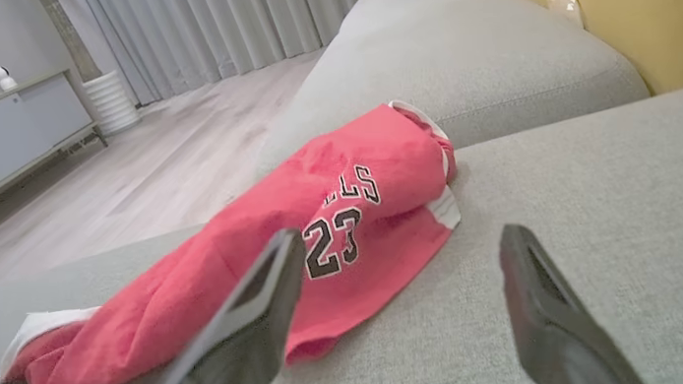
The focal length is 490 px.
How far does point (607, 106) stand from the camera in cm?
57.5

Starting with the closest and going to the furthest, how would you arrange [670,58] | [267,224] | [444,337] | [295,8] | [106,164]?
[444,337]
[267,224]
[670,58]
[106,164]
[295,8]

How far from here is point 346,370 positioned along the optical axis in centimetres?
22.5

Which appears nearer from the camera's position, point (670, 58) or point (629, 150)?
point (629, 150)

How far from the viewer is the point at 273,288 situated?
0.089 meters

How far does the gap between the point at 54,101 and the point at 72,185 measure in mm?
606

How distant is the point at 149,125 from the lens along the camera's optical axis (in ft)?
10.819

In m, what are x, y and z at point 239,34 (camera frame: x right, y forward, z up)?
(-0.767, 3.837, 1.197)

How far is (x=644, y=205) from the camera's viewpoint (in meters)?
0.250

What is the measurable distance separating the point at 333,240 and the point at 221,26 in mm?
3895

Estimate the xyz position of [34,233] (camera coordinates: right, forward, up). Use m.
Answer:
(-1.207, 2.039, -0.168)

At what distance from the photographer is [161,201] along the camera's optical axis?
1829 millimetres

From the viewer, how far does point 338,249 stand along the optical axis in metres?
0.253

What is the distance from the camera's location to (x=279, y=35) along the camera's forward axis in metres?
3.814

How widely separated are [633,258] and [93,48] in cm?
419.2

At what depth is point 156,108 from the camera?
3.788 meters

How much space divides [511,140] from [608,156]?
99mm

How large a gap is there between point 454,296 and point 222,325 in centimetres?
17.8

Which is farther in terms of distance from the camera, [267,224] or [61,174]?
[61,174]

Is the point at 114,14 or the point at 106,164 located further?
the point at 114,14

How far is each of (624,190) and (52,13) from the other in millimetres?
3785

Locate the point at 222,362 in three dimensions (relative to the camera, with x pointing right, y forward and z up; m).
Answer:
(-0.018, 0.075, -0.026)

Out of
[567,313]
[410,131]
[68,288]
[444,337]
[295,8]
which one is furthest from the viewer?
[295,8]
